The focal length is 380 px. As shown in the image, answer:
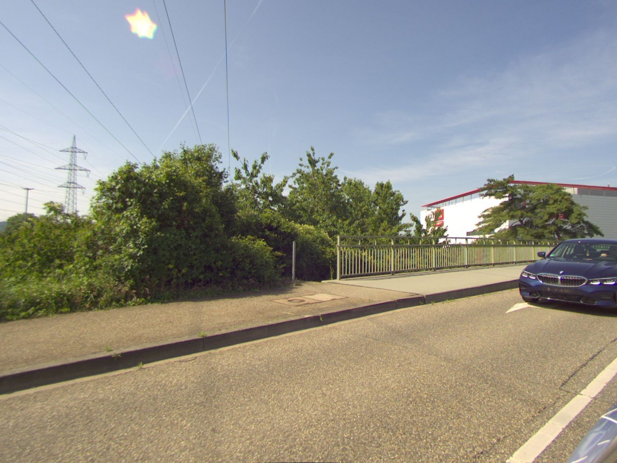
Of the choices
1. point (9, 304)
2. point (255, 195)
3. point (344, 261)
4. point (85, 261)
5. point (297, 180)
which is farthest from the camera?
point (297, 180)

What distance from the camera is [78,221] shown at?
9.09 metres

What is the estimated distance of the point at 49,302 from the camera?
20.2 feet

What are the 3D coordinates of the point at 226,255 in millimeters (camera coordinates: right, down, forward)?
(-1829, 522, 8580)

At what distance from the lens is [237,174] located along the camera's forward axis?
14575mm

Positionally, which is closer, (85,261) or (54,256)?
(85,261)

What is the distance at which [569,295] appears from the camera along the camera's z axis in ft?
24.9

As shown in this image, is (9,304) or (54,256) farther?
(54,256)

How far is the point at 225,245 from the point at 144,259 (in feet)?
6.57

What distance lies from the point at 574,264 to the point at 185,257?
7.75 meters

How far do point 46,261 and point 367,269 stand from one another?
8.04 m

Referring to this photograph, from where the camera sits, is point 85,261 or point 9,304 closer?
point 9,304

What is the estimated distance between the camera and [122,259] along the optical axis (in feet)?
24.1

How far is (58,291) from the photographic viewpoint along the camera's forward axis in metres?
6.34

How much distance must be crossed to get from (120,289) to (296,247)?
18.1 feet

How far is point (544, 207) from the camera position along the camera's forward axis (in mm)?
42133

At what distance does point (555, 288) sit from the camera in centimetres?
771

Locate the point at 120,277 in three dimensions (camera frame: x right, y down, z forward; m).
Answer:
(-3.56, 0.84, 7.22)

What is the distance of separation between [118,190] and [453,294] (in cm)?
762

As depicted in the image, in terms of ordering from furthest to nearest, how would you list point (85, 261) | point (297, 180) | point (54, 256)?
point (297, 180) > point (54, 256) > point (85, 261)

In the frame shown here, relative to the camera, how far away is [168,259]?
7.56m

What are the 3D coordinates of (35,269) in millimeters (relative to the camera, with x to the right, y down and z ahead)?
(-5326, 702, 7443)

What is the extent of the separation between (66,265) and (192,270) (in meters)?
2.45
